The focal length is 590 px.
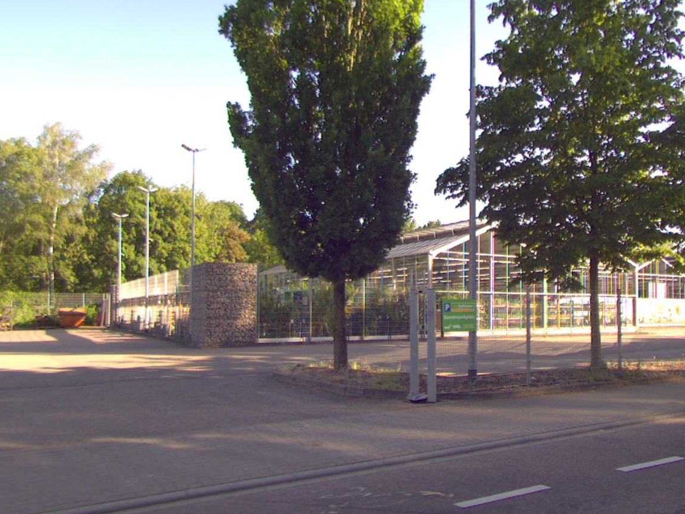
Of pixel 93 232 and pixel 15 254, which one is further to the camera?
pixel 93 232

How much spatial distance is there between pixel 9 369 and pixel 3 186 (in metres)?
45.4

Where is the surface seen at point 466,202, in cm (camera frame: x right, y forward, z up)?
(223, 1054, 93)

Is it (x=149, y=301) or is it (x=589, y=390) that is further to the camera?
(x=149, y=301)

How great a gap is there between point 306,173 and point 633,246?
717 centimetres

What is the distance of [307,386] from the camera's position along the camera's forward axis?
32.9ft

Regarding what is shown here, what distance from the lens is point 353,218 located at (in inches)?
447

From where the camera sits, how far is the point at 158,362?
14.5 meters

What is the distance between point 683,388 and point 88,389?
988 cm

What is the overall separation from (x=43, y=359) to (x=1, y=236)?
44.6 metres

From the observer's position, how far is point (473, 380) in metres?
9.53

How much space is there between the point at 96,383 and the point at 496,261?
79.5ft

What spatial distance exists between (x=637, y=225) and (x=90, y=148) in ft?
168

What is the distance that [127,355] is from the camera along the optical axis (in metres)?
15.7

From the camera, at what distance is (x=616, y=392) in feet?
30.0

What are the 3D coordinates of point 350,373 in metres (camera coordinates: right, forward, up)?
(0.16, 10.42, -2.00)

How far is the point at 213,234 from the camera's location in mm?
59879

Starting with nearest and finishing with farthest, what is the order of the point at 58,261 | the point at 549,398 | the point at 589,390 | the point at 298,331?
the point at 549,398
the point at 589,390
the point at 298,331
the point at 58,261

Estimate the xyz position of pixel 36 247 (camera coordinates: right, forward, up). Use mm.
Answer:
(-28451, 56549, 778)

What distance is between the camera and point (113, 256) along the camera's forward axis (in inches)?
2255

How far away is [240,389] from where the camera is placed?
984 centimetres

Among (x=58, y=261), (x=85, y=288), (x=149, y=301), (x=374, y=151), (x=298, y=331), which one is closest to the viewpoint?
(x=374, y=151)

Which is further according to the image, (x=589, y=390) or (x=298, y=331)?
(x=298, y=331)
